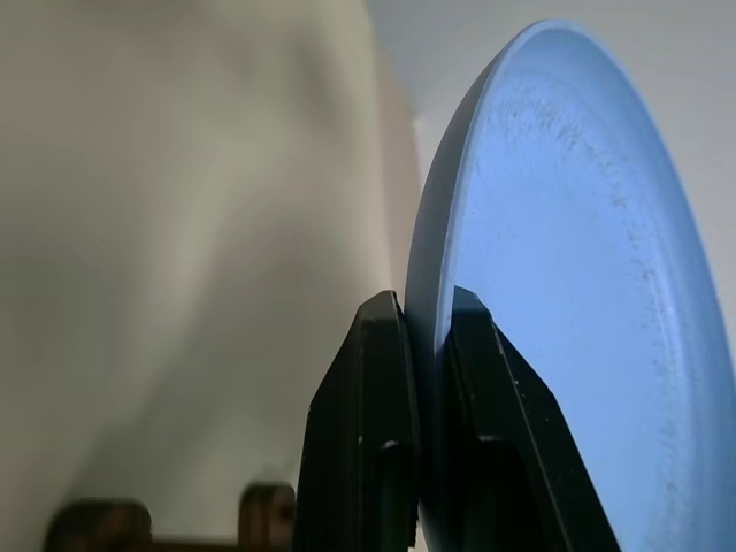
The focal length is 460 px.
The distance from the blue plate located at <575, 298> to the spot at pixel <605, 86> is 7.8 centimetres.
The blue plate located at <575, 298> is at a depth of 16.1 centimetres.
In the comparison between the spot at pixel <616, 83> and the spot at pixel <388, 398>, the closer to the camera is the spot at pixel <388, 398>.
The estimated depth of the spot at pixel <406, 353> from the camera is 7.0 centimetres.
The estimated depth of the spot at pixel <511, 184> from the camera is 13.7 centimetres.
